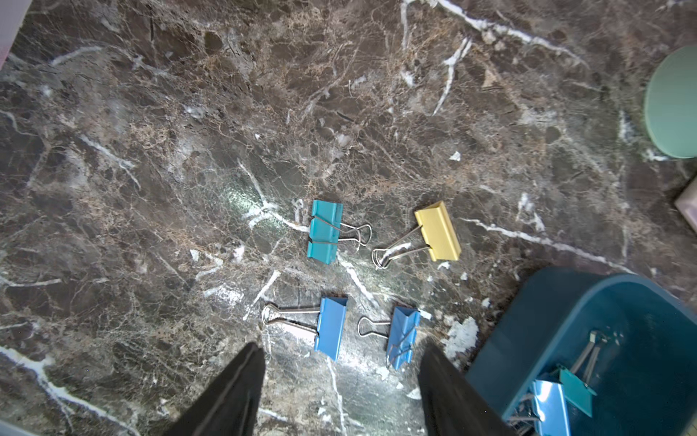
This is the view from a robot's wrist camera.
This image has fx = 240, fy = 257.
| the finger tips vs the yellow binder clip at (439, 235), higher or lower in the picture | Lower. |
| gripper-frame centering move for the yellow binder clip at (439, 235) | 0.09 meters to the right / 0.03 meters down. |
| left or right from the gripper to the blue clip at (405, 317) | Right. |
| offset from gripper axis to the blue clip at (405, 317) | 0.06 meters to the right / 0.09 meters down. |
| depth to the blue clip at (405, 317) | 0.23 meters. |
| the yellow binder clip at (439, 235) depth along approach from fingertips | 0.13 meters. |
